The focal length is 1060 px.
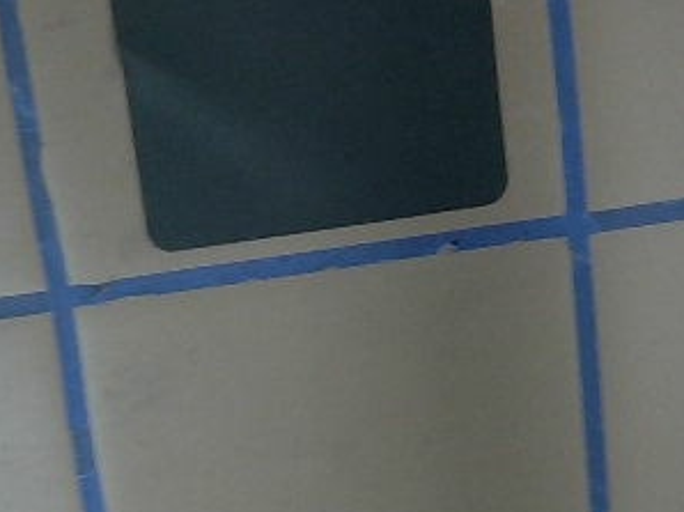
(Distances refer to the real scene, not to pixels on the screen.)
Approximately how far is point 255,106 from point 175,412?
0.146 m

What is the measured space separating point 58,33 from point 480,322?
0.230 metres

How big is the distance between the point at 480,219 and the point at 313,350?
9.8 cm

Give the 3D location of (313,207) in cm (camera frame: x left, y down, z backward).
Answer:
(1.3, -2.2, -47.8)

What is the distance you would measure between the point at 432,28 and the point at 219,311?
0.521 feet

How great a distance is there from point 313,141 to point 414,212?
0.056m

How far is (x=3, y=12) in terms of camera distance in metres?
0.452

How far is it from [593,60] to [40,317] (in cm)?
27.4

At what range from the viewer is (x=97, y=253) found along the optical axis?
475 millimetres

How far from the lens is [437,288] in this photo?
490 millimetres

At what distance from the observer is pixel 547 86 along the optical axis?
47.6cm

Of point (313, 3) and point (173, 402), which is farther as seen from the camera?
point (173, 402)

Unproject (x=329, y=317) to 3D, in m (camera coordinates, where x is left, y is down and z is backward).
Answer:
(0.006, 0.029, -0.489)

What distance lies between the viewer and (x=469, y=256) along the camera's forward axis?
48.8cm

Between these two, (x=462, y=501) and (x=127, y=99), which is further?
(x=462, y=501)

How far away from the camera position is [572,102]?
0.478 meters

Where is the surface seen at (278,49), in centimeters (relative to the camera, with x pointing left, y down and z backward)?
(2.8, -9.0, -46.2)

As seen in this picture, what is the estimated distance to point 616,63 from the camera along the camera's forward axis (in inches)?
18.76

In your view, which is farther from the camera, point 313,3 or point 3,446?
point 3,446

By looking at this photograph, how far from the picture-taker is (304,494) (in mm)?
505

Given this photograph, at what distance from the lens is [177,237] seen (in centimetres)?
47.6
